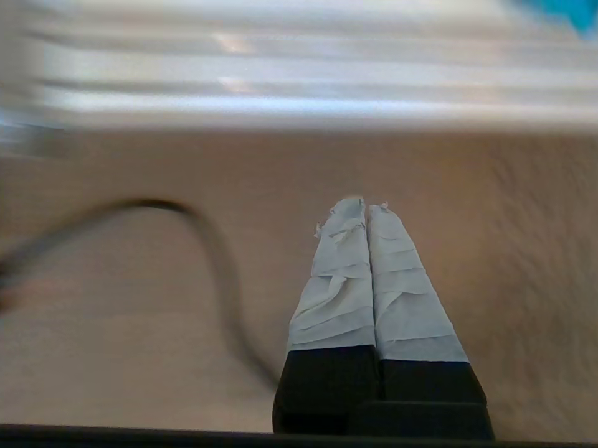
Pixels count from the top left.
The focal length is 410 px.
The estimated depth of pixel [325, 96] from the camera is 447 mm.
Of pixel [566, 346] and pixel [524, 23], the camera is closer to pixel [524, 23].
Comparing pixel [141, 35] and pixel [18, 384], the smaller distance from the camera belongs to pixel [141, 35].
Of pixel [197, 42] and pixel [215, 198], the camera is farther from pixel [215, 198].
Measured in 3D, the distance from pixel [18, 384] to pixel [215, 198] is 338 mm.
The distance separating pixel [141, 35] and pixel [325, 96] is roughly 199 mm.
